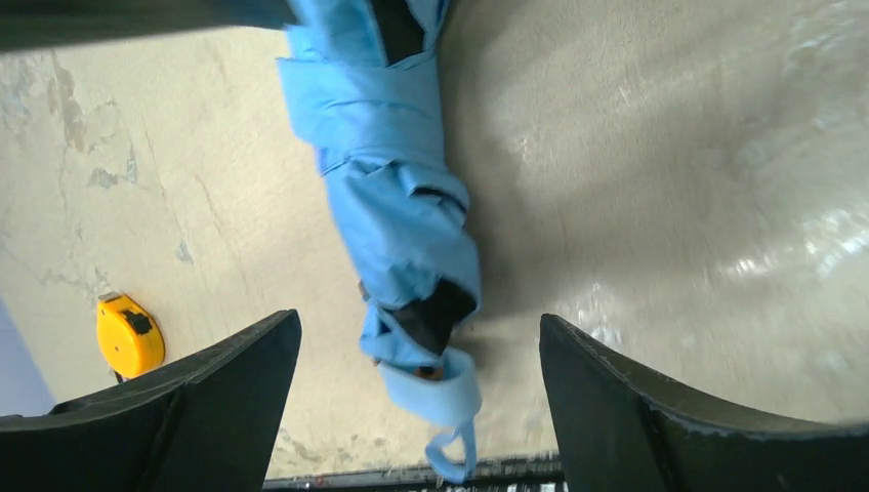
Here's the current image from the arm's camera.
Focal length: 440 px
Prompt: Tapping the small orange tape measure near (128, 335) on its right side as the camera sees it: will that move the small orange tape measure near (128, 335) away from the umbrella near (395, 205)?
1. yes
2. no
Response: 1

Prompt: If the arm is centered on the umbrella near (395, 205) and needs to be centered on the small orange tape measure near (128, 335), does it move right or left in the camera view?
1. right
2. left
Response: 2

Prompt: Sorting the umbrella near (395, 205) and the small orange tape measure near (128, 335) by pixel row counted from the top, smallest first, which ends up first in the list: the small orange tape measure near (128, 335) or the umbrella near (395, 205)?
1. the small orange tape measure
2. the umbrella
Response: 2

Prompt: A gripper starting at the camera moves straight at a fixed speed. Which of the umbrella near (395, 205) or the small orange tape measure near (128, 335) takes more time to reach?
1. the umbrella
2. the small orange tape measure
Response: 2

Prompt: In OpenGL-style texture coordinates with v = 0 at the bottom of the image, which has the greater v, the small orange tape measure near (128, 335) or the umbrella near (395, 205)?
1. the small orange tape measure
2. the umbrella
Response: 2

